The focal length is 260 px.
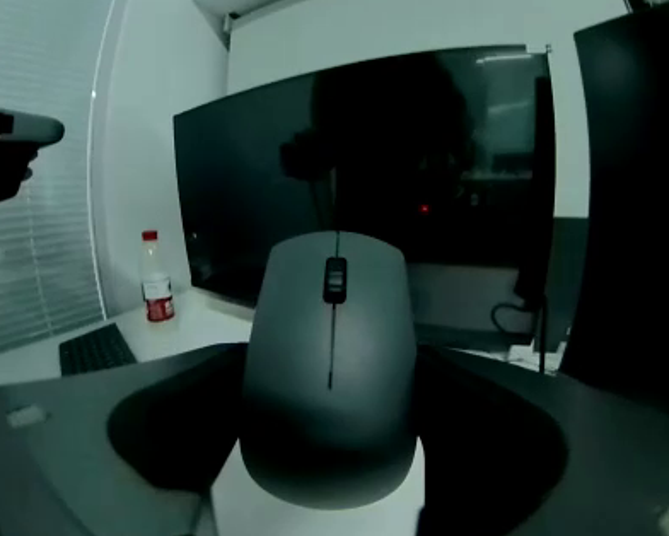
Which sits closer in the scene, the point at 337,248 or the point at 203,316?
the point at 337,248

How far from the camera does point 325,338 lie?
79mm

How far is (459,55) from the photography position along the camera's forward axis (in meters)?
0.206

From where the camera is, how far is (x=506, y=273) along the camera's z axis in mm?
274

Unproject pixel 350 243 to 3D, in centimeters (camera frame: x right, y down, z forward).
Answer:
(0.6, -0.9, 9.4)

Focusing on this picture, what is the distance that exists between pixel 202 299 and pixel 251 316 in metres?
0.203

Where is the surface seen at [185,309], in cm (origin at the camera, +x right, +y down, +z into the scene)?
(-39.5, 12.1, 63.7)

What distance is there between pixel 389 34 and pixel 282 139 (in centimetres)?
48.7

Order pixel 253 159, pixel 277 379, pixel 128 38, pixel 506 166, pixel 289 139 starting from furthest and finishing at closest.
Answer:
pixel 128 38, pixel 253 159, pixel 289 139, pixel 506 166, pixel 277 379

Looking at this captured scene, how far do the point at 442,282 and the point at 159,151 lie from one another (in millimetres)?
803

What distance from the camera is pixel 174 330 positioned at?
1.735ft

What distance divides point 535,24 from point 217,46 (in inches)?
40.01

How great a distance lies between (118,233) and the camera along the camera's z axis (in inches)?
22.06

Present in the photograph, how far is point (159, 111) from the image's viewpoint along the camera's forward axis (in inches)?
22.98

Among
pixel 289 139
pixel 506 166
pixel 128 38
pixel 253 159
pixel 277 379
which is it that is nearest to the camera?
pixel 277 379

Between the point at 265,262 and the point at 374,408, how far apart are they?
14.39 inches

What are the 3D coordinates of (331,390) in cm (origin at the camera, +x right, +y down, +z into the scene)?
(-0.1, 3.6, 7.3)

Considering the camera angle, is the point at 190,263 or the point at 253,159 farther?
the point at 190,263

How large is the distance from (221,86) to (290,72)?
341 mm

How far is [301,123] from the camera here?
309 millimetres

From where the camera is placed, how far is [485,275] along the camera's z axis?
284mm

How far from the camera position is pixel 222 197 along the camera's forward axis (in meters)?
0.409

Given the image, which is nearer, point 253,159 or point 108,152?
point 253,159
